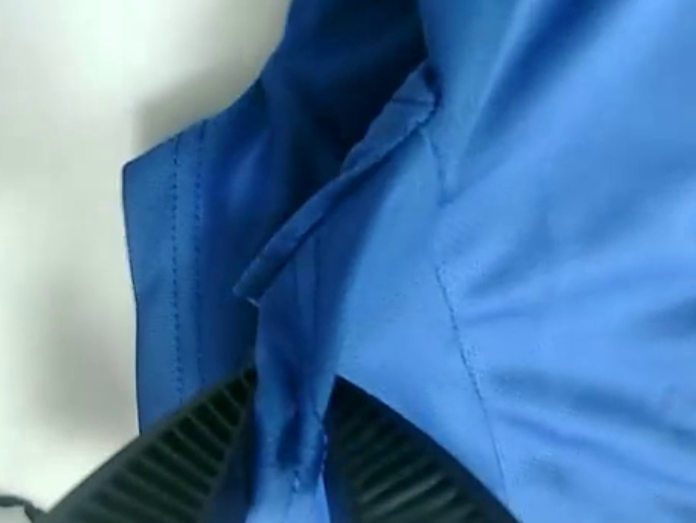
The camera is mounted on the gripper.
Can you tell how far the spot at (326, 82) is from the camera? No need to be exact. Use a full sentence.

The z-distance from the camera to the spot at (326, 82) is 14 centimeters.

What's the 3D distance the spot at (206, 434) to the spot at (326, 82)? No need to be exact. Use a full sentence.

The real-world distance between the spot at (206, 434) and the spot at (326, 82) is approximately 7 centimeters.

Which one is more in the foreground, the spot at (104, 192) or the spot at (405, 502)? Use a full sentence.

Comparing the spot at (104, 192) and the spot at (405, 502), the smaller distance from the camera belongs to the spot at (405, 502).

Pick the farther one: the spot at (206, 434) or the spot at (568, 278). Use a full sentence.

Given the spot at (206, 434) and the spot at (568, 278), the farther one from the lens is the spot at (568, 278).

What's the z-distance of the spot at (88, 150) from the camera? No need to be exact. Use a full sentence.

The range from the camera to the spot at (88, 150) is 15 centimeters.

